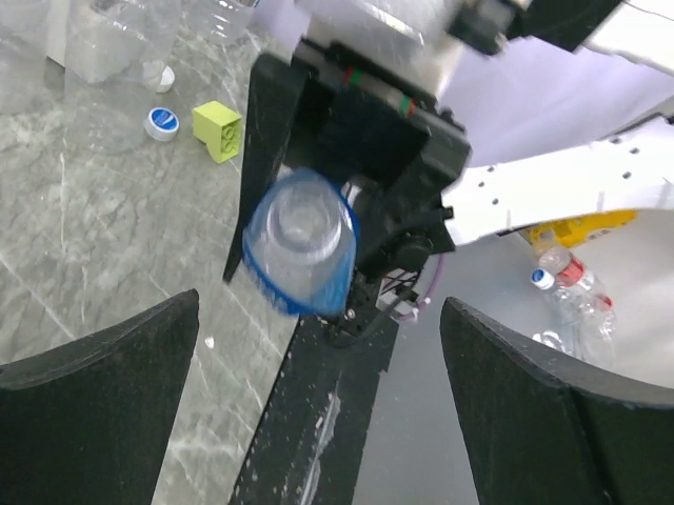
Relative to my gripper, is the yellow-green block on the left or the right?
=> left
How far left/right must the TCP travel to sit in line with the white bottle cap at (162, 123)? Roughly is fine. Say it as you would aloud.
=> one hundred seventy millimetres to the left
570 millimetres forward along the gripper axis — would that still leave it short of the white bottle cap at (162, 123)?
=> no
